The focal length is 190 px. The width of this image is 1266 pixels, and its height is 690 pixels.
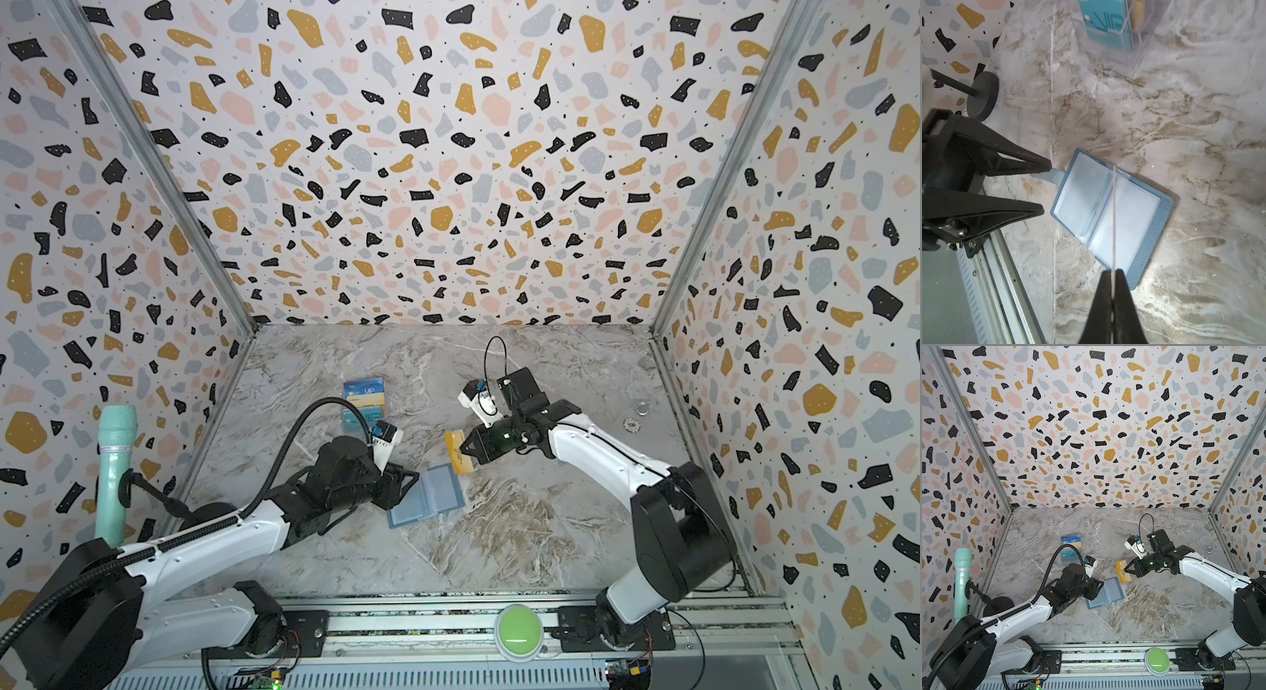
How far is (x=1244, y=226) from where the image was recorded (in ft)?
0.525

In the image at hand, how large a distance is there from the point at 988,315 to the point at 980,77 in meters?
0.465

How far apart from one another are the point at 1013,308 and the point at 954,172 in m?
0.249

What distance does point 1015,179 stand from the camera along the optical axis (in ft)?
1.220

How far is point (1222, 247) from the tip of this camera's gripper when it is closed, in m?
0.132

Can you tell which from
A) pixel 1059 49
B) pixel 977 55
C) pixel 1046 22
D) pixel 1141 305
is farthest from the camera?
pixel 977 55

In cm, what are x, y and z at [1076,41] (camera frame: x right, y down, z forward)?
(-2.8, -20.7, 33.0)

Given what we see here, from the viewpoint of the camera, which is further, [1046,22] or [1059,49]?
[1046,22]

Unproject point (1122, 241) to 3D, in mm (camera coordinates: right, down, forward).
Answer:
(34, 74, 217)

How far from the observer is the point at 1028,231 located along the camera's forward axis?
328mm

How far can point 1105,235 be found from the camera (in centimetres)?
23.2

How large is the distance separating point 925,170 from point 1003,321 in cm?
29.1

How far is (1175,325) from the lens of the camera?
182mm

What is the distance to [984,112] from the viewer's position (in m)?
0.461

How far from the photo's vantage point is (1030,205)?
0.167 meters

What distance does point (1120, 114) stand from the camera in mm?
256

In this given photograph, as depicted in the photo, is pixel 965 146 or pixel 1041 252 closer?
pixel 965 146

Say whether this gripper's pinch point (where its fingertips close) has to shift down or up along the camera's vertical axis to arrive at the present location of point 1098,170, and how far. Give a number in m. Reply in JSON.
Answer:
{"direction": "up", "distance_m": 0.052}

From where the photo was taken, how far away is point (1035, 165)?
0.199 metres

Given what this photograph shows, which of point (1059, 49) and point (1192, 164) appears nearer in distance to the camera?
point (1192, 164)

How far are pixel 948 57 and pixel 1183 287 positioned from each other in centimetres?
69.3

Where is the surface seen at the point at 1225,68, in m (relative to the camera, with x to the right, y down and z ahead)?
(0.137, -0.100, 0.186)

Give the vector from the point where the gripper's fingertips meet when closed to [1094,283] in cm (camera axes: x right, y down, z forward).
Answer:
(-0.8, 7.9, 14.7)

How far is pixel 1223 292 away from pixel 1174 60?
234 mm

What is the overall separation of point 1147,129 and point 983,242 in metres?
0.367

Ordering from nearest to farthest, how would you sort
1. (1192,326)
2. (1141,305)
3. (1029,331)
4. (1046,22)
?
(1192,326), (1141,305), (1029,331), (1046,22)

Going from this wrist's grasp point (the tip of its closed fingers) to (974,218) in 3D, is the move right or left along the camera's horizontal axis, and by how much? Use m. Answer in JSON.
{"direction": "left", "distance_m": 0.112}
